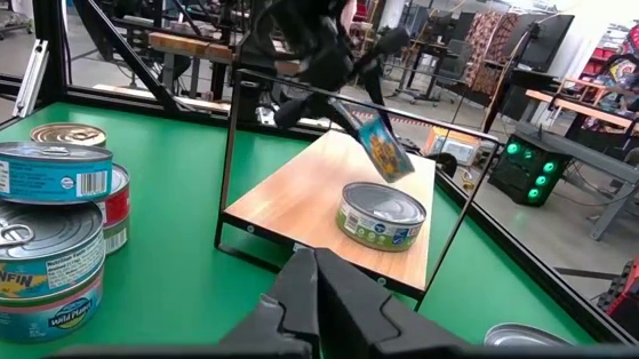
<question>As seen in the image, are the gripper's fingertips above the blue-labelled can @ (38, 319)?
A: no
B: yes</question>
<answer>B</answer>
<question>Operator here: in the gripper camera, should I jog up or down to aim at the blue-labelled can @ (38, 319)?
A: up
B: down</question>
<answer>B</answer>
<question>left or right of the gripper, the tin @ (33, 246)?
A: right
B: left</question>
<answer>B</answer>
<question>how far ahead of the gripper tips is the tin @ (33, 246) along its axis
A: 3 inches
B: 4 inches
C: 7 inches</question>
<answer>B</answer>
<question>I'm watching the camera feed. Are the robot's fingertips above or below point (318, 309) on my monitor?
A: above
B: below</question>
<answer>A</answer>
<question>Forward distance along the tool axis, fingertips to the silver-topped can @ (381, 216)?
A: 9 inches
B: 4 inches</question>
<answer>A</answer>
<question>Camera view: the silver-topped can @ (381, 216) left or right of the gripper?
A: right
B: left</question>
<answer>A</answer>
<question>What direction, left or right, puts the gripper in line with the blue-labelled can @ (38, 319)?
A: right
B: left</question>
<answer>B</answer>
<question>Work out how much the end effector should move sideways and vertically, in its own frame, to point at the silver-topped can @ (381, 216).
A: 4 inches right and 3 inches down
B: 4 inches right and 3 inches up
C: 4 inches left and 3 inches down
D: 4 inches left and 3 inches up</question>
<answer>A</answer>
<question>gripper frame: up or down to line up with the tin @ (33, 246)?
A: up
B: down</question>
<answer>B</answer>
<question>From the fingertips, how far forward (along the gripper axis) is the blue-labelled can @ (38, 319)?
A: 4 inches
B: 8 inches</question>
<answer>A</answer>
